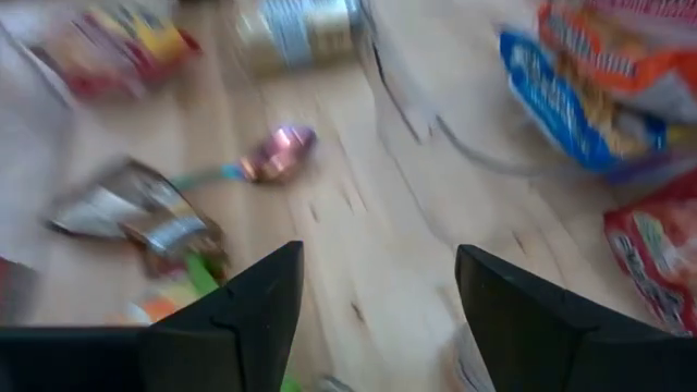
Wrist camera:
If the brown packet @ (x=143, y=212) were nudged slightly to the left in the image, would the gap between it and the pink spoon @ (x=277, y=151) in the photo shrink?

no

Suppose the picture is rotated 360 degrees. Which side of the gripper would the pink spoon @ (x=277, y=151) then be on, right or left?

left

